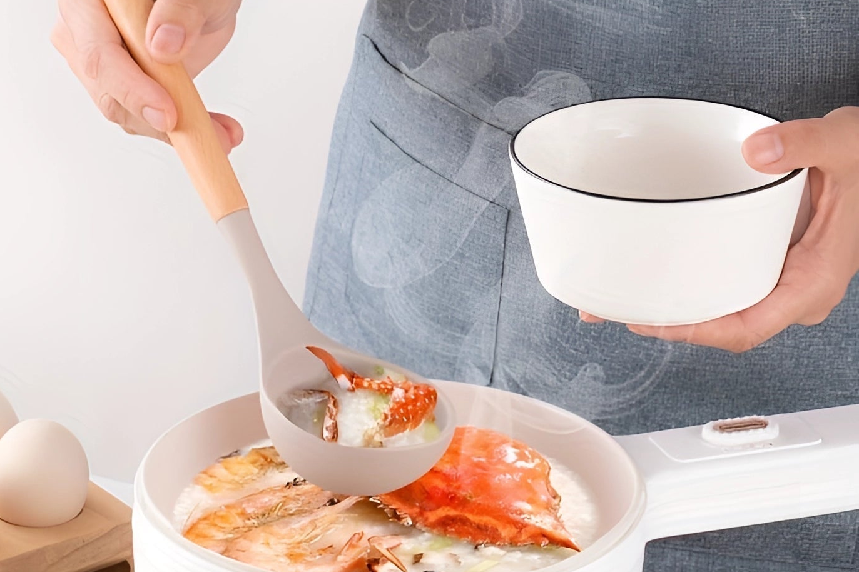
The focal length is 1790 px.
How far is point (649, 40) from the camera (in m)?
0.781
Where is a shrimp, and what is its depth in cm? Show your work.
Pixel: (256, 513)
Edge pixels: (186, 536), (328, 491)
Apparent span = √((328 - 186)² + (536 - 491)²) = 149 px
Actual span ≈ 6.3 cm
Depth = focal length × actual span / apparent span = 1790 × 6.3 / 149 = 75.7 cm
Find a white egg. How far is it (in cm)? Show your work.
Pixel: (37, 474)
Edge pixels: (26, 526), (50, 421)
Apparent span = √((50 - 26)² + (526 - 421)²) = 108 px
Actual span ≈ 5.2 cm
Depth = focal length × actual span / apparent span = 1790 × 5.2 / 108 = 86.2 cm
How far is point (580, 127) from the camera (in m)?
0.722
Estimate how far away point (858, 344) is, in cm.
91.0
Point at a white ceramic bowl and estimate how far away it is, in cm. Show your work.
Pixel: (654, 209)
Edge pixels: (513, 175), (790, 241)
Apparent span = √((790 - 513)² + (241 - 175)²) = 285 px
Actual span ≈ 10.7 cm
Depth = focal length × actual span / apparent span = 1790 × 10.7 / 285 = 67.2 cm
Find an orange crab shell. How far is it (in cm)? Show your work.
Pixel: (485, 494)
Edge pixels: (381, 496), (559, 502)
Apparent span = √((559 - 381)² + (502 - 496)²) = 178 px
Actual span ≈ 7.5 cm
Depth = focal length × actual span / apparent span = 1790 × 7.5 / 178 = 75.4 cm
